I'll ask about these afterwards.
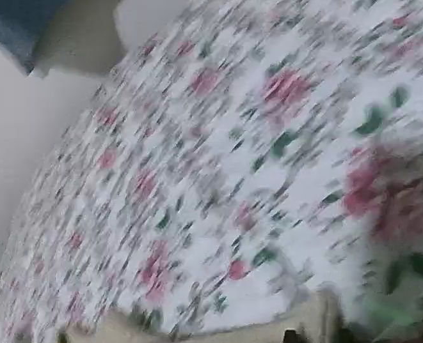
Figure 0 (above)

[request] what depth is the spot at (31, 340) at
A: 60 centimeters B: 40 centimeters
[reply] B
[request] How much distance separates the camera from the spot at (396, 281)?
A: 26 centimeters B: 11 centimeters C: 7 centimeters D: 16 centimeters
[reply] B
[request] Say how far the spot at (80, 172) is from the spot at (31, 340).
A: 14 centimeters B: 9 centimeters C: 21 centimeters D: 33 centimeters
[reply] C
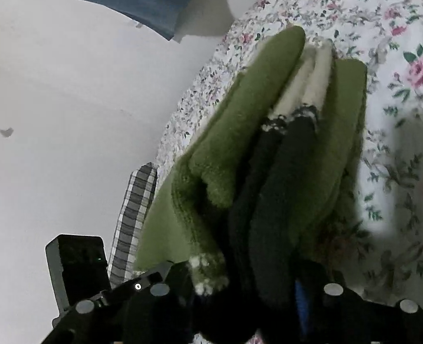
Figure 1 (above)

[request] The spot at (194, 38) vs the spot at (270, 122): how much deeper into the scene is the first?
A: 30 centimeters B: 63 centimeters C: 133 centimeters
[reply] B
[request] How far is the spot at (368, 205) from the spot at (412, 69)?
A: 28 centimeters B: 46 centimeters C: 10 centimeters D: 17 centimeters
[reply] C
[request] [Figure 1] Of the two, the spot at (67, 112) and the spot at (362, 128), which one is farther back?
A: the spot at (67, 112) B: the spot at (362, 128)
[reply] A
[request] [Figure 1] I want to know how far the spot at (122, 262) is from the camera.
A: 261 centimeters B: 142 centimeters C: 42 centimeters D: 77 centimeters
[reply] D
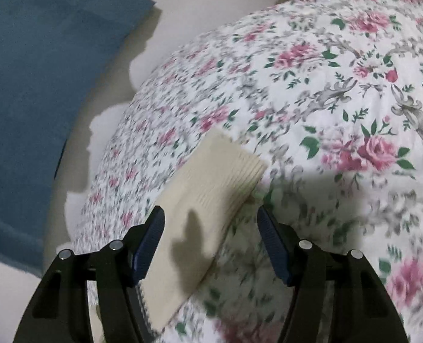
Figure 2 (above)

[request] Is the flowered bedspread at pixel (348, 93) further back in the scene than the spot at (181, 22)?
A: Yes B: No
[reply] B
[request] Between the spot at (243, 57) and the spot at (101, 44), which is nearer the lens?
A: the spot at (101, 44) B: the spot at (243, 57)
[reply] B
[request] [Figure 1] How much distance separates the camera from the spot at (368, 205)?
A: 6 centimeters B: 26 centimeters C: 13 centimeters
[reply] C
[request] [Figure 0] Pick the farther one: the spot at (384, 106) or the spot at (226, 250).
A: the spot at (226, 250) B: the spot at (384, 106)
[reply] A
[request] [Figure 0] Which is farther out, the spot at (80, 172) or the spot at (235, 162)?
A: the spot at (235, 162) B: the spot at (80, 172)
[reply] B
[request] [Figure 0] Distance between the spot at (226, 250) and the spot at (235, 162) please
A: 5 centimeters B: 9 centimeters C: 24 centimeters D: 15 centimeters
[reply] A
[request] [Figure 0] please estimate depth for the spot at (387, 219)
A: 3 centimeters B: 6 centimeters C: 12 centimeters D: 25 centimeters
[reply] C
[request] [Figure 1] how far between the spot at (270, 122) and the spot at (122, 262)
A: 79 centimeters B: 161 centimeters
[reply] A
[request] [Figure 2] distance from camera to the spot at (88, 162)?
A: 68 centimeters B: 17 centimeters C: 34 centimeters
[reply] A
